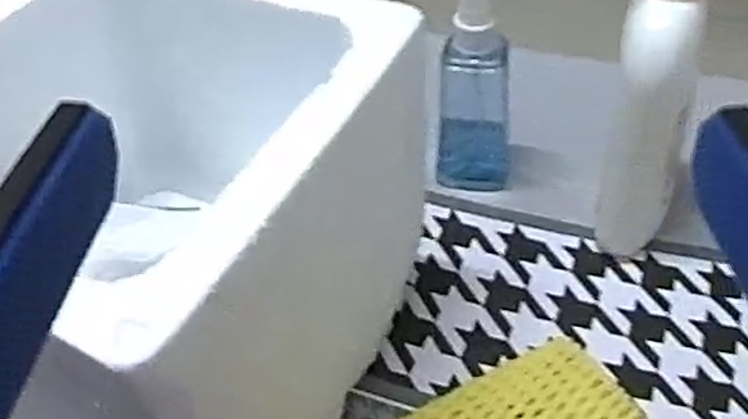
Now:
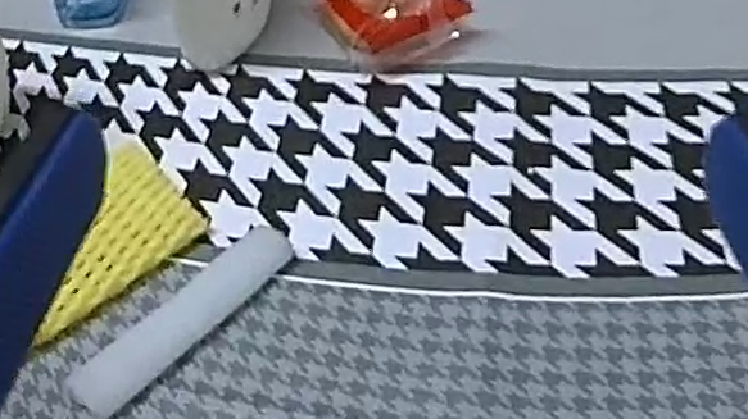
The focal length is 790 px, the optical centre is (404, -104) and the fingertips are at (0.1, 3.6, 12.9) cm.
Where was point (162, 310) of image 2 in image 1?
out of view
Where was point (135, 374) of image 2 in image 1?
out of view
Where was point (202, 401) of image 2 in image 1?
out of view
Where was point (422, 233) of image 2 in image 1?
out of view
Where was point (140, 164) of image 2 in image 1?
[582, 360]
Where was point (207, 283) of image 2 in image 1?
out of view
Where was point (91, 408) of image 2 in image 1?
out of view
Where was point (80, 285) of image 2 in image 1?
out of view
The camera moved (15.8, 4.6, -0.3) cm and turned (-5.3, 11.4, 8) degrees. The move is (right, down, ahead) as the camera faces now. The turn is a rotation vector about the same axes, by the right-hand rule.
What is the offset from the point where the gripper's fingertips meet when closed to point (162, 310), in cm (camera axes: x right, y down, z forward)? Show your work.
Same point in image 1: out of view, so can't triangulate
Estimated depth ≈ 25.9 cm
Right of the camera ≈ -9.2 cm
Down from the camera ≈ 15.7 cm
Offset = (right, down, depth) - fingertips = (-9.2, 15.7, 25.9) - (0.1, 3.6, 12.9) = (-9.3, 12.1, 13.0) cm
Between the fingers? no
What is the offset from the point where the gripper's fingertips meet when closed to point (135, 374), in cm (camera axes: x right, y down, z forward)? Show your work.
Same point in image 1: out of view, so can't triangulate
Estimated depth ≈ 23.5 cm
Right of the camera ≈ -9.7 cm
Down from the camera ≈ 17.3 cm
Offset = (right, down, depth) - fingertips = (-9.7, 17.3, 23.5) - (0.1, 3.6, 12.9) = (-9.8, 13.7, 10.6) cm
Between the fingers? no
